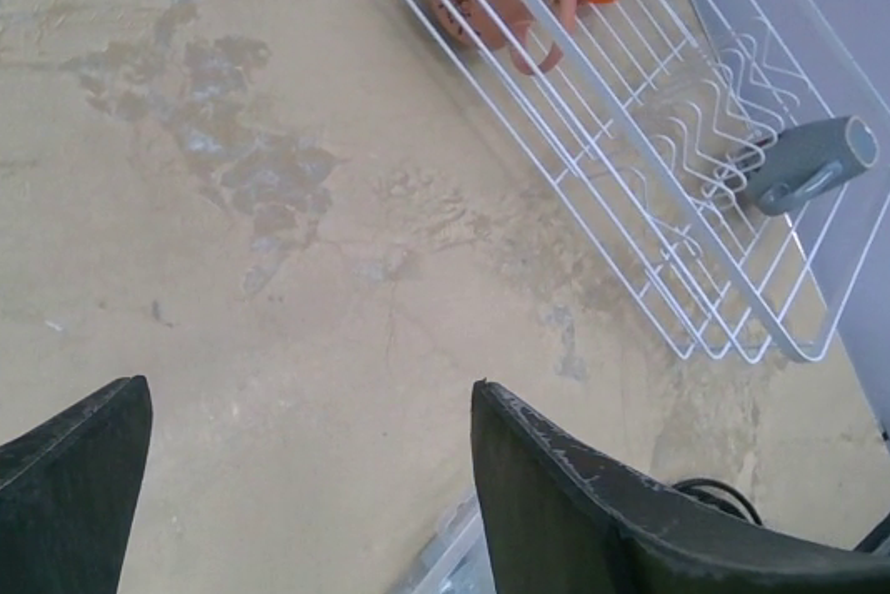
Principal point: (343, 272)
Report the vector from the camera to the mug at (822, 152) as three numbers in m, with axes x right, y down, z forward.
0.393, -0.099, 0.584

